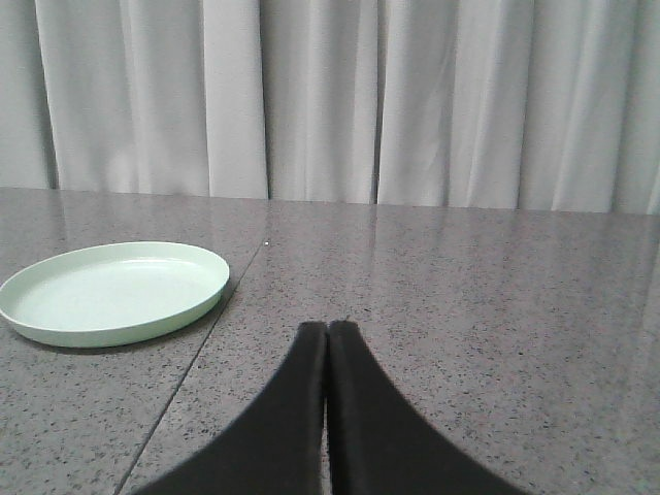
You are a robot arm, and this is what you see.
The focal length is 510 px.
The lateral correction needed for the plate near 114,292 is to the left.
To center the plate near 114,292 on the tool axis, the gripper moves 18.7 cm to the left and 14.6 cm down.
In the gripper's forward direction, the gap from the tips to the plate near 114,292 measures 30.8 cm.
